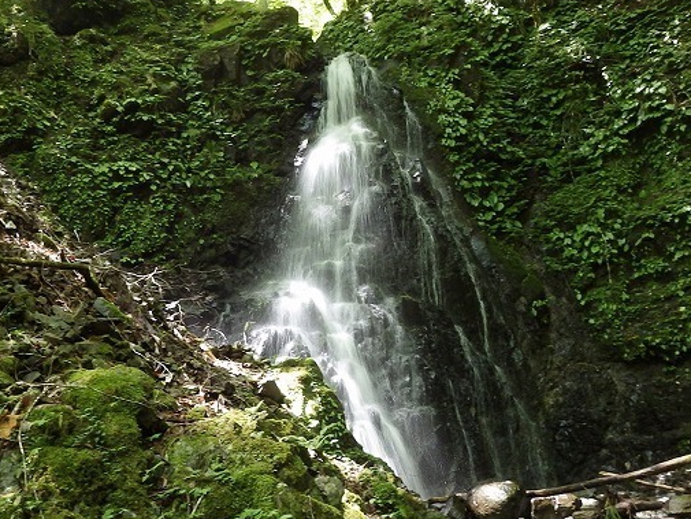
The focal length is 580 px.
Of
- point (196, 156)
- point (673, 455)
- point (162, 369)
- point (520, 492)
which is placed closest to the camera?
point (162, 369)

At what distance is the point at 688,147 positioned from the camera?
8.45 m

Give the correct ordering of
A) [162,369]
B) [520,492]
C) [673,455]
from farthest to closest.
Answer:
[673,455] → [520,492] → [162,369]

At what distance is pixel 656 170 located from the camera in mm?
8667

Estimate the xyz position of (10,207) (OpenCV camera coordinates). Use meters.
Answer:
(-3.10, -0.48, 5.37)

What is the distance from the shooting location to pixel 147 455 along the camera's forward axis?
298 centimetres

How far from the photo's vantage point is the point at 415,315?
27.4ft

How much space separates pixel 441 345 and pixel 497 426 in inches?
51.0

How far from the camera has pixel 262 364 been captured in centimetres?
560

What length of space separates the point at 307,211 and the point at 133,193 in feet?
9.53

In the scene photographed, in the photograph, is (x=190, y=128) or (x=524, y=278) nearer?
(x=524, y=278)

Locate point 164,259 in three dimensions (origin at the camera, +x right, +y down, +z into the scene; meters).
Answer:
(-2.89, 0.00, 9.30)

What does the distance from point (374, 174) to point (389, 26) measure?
161 inches

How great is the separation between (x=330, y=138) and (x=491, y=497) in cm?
742

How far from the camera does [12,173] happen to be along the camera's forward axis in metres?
8.76

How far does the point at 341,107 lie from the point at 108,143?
4.39 meters

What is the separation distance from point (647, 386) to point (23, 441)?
295 inches

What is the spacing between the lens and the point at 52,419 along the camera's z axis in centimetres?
278

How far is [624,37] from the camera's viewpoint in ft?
32.1

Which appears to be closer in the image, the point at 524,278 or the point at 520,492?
the point at 520,492

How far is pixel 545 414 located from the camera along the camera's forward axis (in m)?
7.94

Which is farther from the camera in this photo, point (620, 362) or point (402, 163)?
point (402, 163)

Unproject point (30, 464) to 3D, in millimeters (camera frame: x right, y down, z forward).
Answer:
(-1382, 900, 2578)
